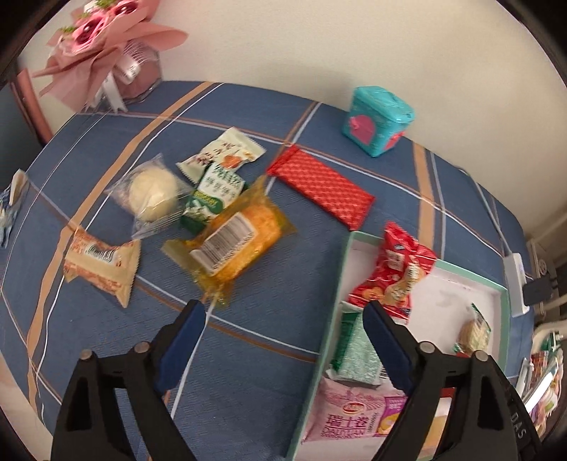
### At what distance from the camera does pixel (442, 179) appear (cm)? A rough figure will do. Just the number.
29

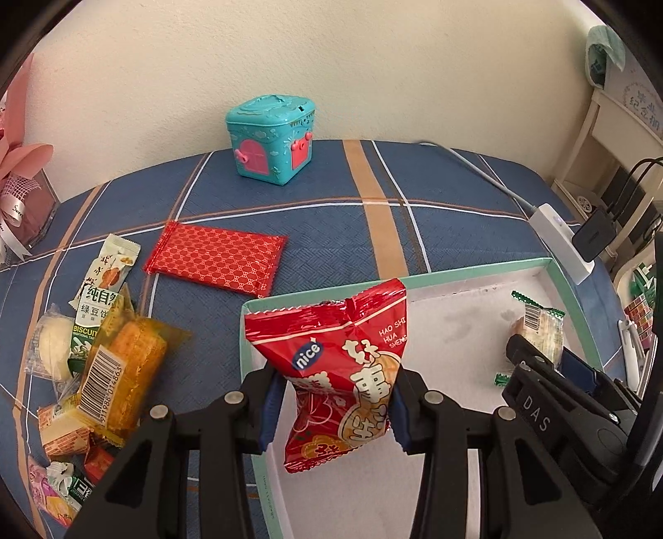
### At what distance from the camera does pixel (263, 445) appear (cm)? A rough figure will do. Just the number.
7

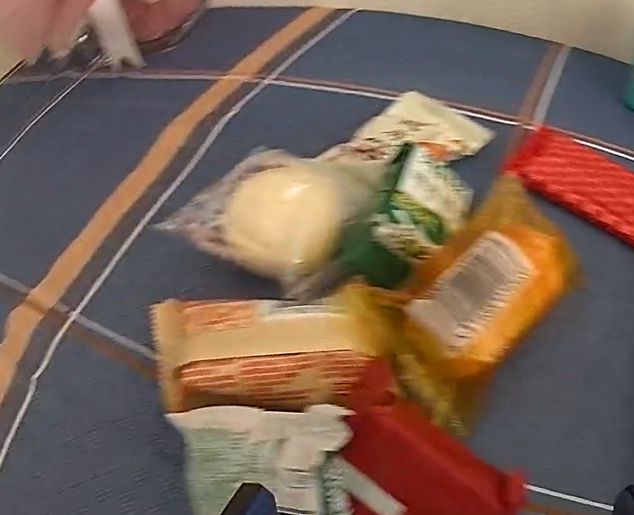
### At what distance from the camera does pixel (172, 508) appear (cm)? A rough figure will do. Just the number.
19

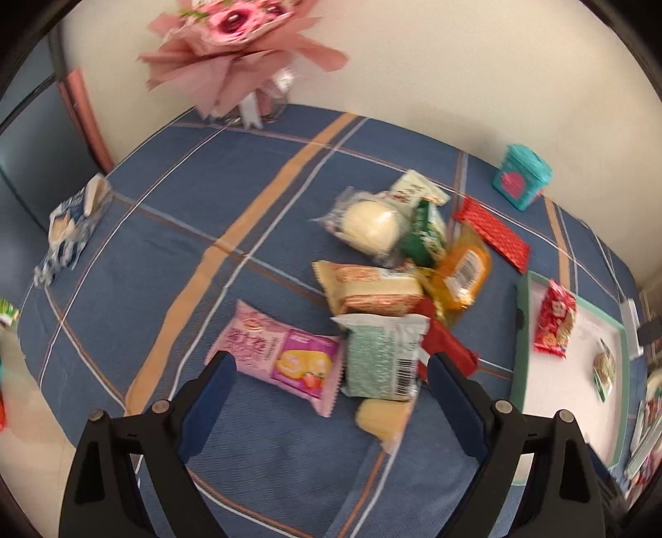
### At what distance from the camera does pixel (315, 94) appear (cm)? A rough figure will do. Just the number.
41

